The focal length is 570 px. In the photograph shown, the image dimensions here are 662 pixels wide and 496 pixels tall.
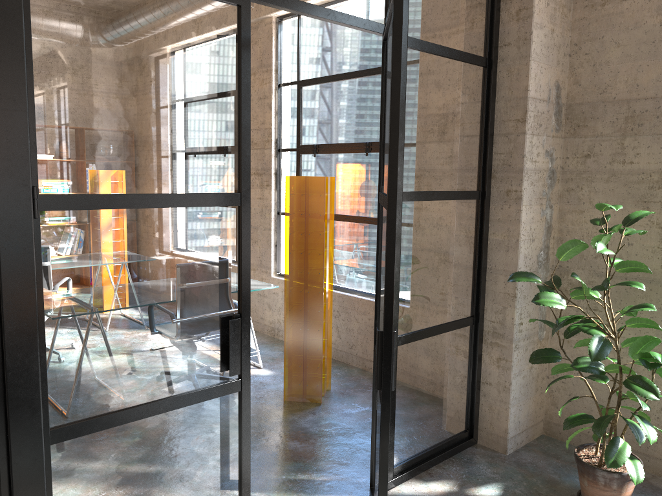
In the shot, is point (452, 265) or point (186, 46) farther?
point (452, 265)

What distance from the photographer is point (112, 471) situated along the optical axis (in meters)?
2.01

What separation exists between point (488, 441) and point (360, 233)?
6.73ft

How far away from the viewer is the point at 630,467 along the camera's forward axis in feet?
8.86

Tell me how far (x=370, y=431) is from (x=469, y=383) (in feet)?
2.39

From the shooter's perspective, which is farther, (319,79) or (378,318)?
(319,79)

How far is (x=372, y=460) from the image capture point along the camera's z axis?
2951mm

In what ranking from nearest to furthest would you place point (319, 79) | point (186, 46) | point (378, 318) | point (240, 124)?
point (186, 46) → point (240, 124) → point (378, 318) → point (319, 79)

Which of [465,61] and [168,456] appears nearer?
[168,456]

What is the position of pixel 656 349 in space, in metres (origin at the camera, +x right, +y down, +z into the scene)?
(1.81, 0.56, 3.19)

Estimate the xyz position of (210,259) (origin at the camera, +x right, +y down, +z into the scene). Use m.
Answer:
(-0.46, 0.05, 2.19)

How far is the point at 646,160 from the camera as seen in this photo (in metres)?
3.16

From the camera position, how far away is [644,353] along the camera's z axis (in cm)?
270

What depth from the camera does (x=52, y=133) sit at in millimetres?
1762

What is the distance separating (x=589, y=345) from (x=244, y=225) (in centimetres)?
174

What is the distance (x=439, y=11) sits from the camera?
296 centimetres

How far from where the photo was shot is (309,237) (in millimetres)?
4040

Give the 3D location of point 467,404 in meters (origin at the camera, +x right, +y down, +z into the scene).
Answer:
(0.84, 0.97, 3.53)

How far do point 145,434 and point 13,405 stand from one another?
493 millimetres

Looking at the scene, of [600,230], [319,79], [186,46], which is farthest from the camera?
[319,79]

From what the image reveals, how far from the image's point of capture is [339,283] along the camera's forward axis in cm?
517

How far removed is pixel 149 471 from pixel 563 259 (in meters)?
2.14

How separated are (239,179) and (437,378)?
1.75 m
